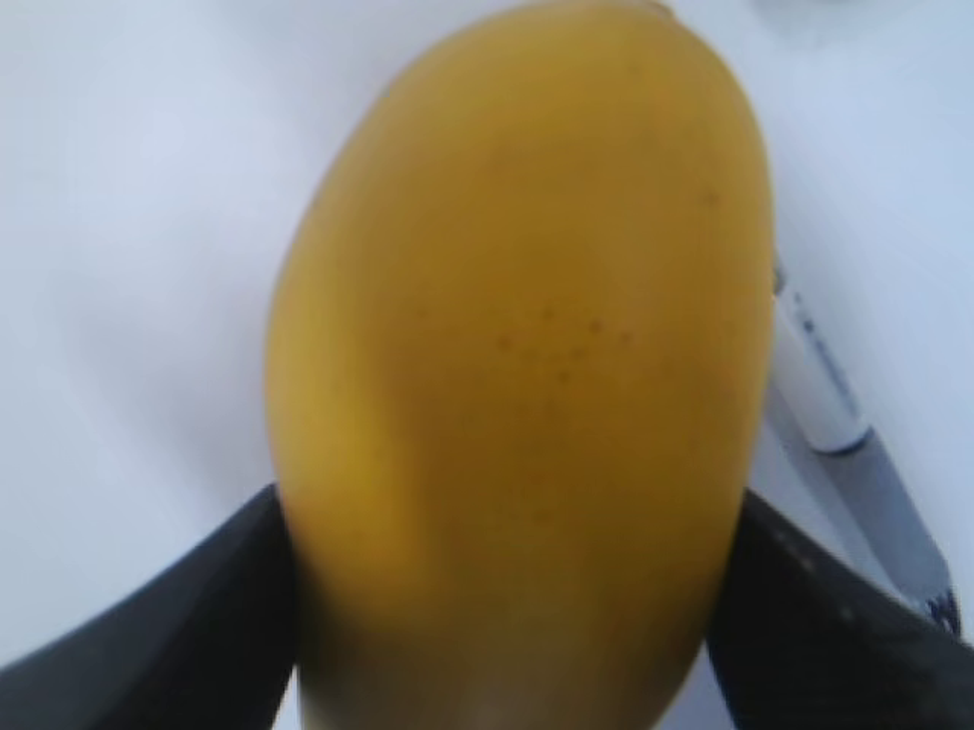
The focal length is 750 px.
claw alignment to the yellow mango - right by 0 cm; up by 5 cm
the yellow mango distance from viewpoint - 8 cm
